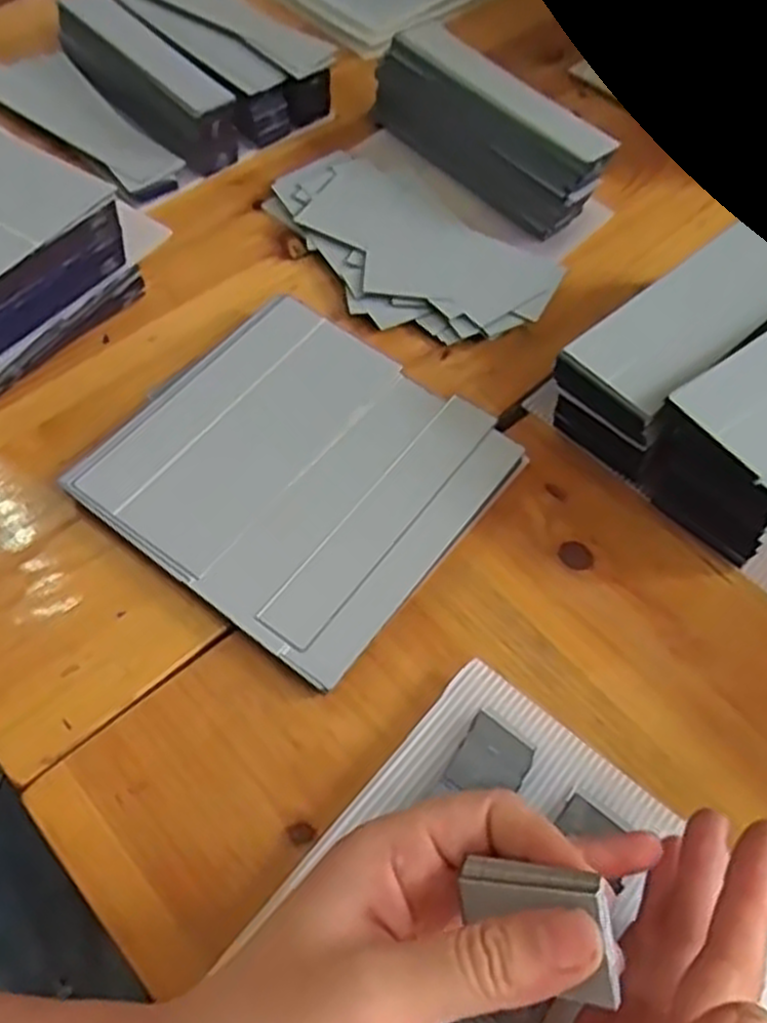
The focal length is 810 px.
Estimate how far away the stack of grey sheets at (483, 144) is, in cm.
49.3
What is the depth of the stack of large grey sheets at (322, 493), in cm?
39.2
